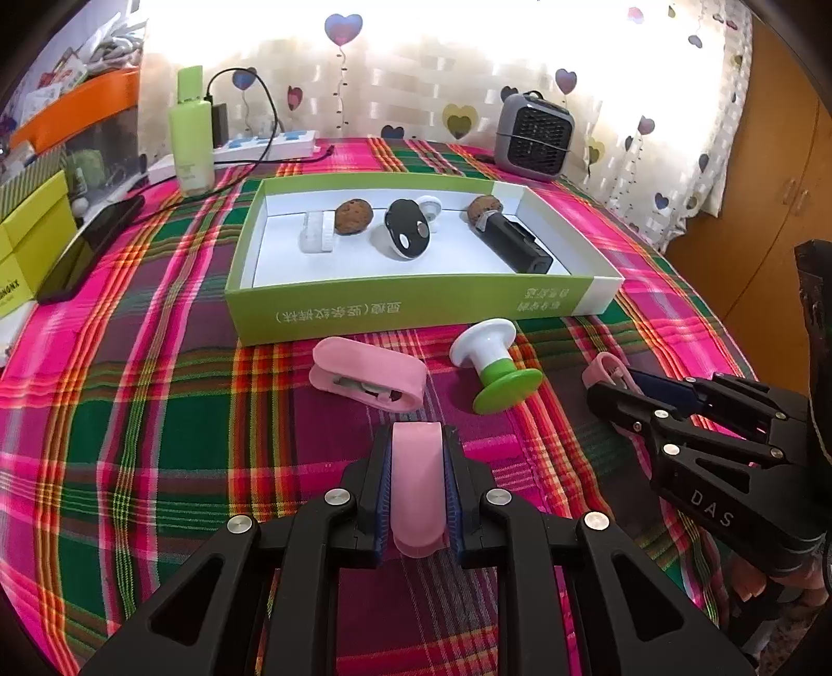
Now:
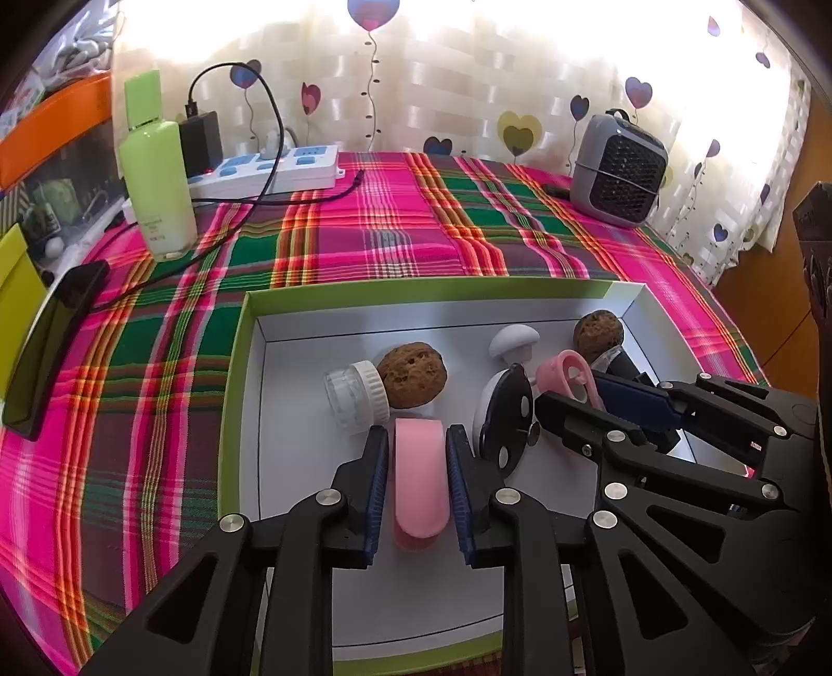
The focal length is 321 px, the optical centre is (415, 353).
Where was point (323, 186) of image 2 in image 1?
[304, 156]
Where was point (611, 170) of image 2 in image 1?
[523, 134]
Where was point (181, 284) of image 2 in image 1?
[206, 204]
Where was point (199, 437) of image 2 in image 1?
[221, 257]
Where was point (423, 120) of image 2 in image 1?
[380, 112]
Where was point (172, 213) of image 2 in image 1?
[202, 161]
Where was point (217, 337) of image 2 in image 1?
[235, 219]
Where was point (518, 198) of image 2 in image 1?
[450, 161]
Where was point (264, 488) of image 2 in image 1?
[260, 268]
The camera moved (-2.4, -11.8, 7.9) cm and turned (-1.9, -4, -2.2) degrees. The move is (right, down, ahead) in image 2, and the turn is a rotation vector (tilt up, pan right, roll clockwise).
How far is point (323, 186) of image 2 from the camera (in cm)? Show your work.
In image 1: (304, 156)
Lens distortion: too large to triangulate
Depth ≈ 26.8 cm
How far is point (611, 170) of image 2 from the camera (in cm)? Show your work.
In image 1: (523, 134)
Lens distortion: too large to triangulate
Depth ≈ 26.0 cm
